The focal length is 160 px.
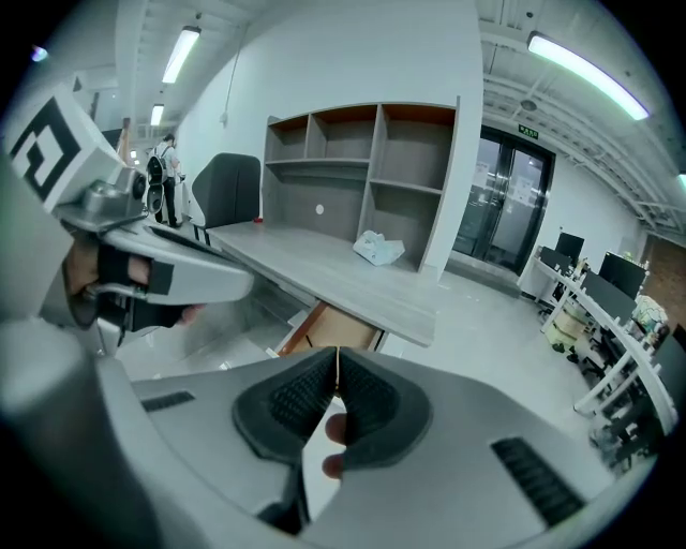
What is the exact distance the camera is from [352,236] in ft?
2.52

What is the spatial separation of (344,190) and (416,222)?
0.36 meters

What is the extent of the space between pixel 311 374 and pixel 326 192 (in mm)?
823

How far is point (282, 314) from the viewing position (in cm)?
88.9

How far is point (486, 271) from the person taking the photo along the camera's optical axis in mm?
2321

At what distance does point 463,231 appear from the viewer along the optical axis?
2517mm

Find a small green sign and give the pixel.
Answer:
(526, 131)

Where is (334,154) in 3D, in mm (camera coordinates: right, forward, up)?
(-30, 667, 547)

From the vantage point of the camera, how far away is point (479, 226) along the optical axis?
2.33 meters

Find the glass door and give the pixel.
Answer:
(497, 210)

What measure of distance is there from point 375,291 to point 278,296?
2.548 ft

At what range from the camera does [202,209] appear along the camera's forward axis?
69.9cm

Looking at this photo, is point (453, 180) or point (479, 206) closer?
point (453, 180)

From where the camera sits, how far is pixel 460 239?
102.18 inches

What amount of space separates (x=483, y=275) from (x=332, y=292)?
317.8 centimetres

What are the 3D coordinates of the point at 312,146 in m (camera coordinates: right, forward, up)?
(-0.129, 0.612, 0.556)

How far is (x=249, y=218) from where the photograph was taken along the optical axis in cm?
96.8

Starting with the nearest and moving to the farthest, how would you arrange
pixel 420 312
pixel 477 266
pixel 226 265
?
pixel 226 265 < pixel 420 312 < pixel 477 266

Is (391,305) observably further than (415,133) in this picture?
No
